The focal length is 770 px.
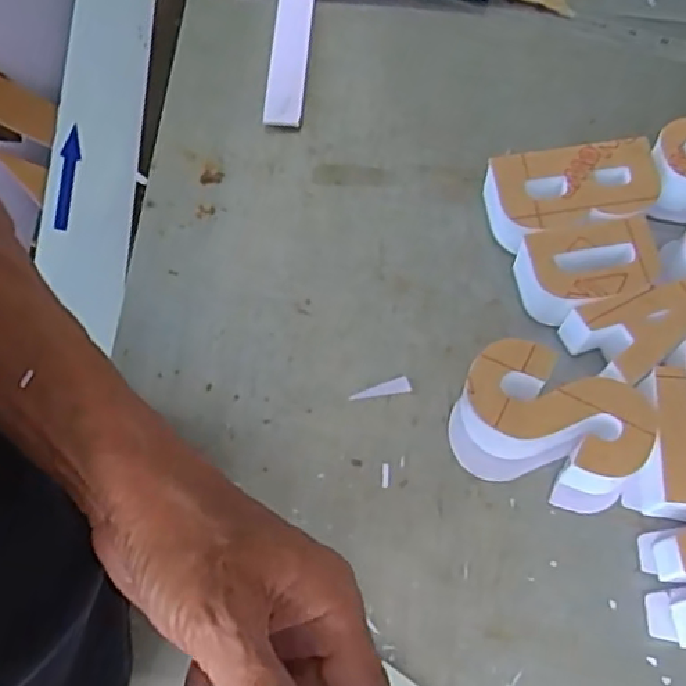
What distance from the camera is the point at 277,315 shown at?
534 millimetres

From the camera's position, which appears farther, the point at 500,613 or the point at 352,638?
the point at 500,613

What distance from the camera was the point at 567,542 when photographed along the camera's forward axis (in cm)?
47.0

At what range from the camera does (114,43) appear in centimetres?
158.7

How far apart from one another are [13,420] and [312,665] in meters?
0.15

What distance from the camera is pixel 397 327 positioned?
1.724 feet

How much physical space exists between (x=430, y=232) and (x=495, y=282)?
61 millimetres

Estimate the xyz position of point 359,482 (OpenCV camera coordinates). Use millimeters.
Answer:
(11, 88, 488)

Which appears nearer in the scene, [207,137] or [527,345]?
[527,345]

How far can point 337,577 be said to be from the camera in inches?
11.16

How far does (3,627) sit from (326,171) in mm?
392

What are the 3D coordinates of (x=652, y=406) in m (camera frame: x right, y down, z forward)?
(0.184, 0.038, 0.454)

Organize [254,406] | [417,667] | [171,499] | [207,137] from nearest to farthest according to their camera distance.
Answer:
[171,499] < [417,667] < [254,406] < [207,137]

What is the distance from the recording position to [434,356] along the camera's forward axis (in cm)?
51.7

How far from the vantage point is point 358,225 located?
560 millimetres

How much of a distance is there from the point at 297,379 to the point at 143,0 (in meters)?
1.40

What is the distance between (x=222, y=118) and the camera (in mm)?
592

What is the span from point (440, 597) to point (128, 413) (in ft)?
0.82

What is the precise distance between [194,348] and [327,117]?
0.695ft

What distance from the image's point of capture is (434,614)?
17.90 inches

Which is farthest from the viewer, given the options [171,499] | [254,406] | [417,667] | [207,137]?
[207,137]

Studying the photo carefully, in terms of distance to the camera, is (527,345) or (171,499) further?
(527,345)

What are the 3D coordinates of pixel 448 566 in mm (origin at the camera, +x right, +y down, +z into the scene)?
(64, 134, 465)
